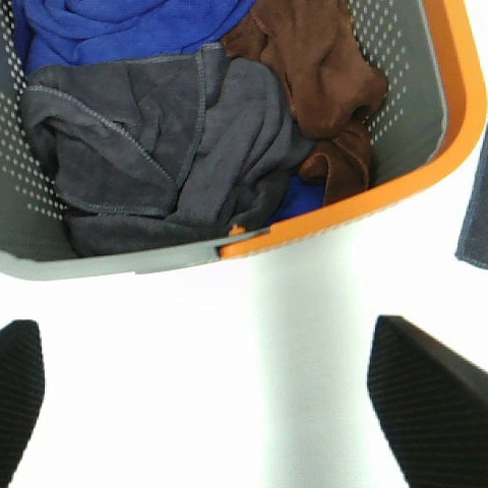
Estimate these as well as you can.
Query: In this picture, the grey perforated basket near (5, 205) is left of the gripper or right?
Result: The grey perforated basket near (5, 205)? left.
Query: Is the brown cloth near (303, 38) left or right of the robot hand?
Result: Right.
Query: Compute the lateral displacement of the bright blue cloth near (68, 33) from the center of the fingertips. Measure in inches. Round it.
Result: Something like 4 in left.
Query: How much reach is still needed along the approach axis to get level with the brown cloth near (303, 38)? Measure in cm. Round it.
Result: Something like 29 cm.
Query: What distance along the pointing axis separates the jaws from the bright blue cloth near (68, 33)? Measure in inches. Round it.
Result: 13 in more.
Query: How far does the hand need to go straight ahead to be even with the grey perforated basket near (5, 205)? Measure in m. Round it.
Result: Approx. 0.16 m.
